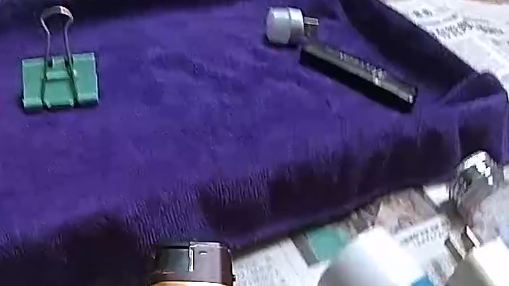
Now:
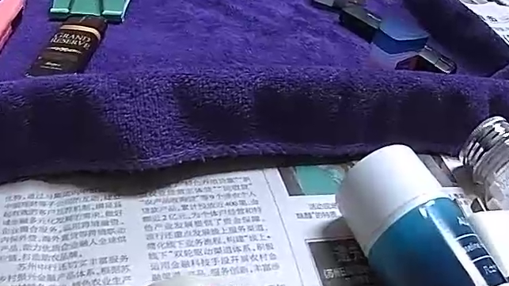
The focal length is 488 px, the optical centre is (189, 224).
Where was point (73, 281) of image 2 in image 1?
out of view
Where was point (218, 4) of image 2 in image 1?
[182, 63]
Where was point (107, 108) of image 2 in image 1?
[143, 233]
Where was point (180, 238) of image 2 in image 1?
out of view
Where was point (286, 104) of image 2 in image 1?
[294, 186]
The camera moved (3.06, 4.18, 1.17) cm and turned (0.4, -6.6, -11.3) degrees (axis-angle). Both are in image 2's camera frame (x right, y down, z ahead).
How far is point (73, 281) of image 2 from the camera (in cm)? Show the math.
Match in image 1: out of view, so can't triangulate
Depth ≈ 15.2 cm
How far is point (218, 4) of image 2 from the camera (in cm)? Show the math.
Match in image 1: (182, 63)
Lens distortion: too large to triangulate
Depth ≈ 27.3 cm
